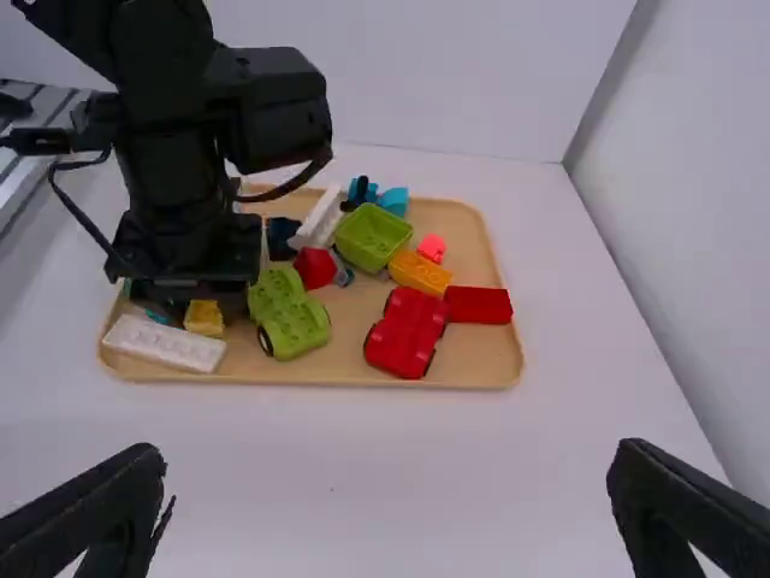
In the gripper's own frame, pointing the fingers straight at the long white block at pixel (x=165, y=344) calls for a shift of 18.9 centimeters to the left and 13.9 centimeters down.
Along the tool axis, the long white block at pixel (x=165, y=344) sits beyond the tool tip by 26.8 centimeters.
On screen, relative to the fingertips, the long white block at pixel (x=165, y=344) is higher.
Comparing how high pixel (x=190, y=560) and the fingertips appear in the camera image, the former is lower.
